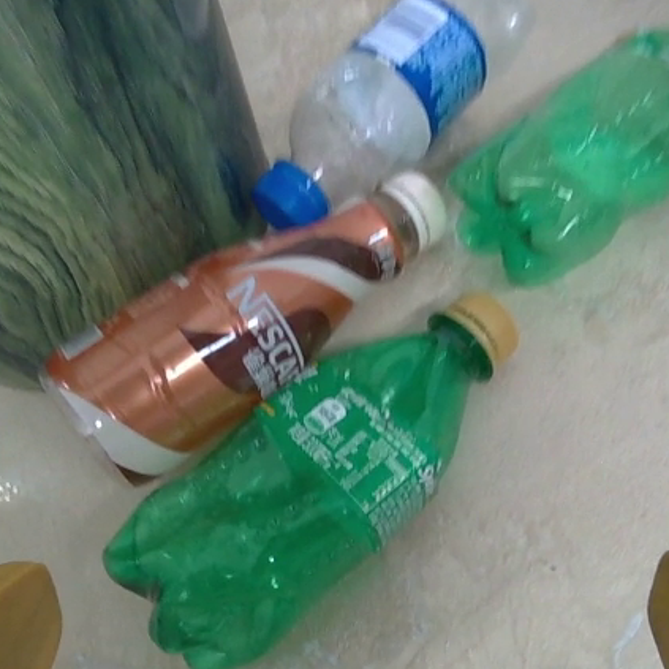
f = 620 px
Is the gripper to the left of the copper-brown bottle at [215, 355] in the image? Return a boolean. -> False
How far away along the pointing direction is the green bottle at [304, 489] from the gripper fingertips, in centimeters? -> 8.5 centimeters.
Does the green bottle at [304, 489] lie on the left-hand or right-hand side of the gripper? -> Left.
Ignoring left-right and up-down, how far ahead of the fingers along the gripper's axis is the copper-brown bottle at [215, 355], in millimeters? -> 117 millimeters.
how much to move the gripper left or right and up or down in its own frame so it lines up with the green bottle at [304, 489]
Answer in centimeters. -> Left 1.4 centimeters; down 4.9 centimeters.
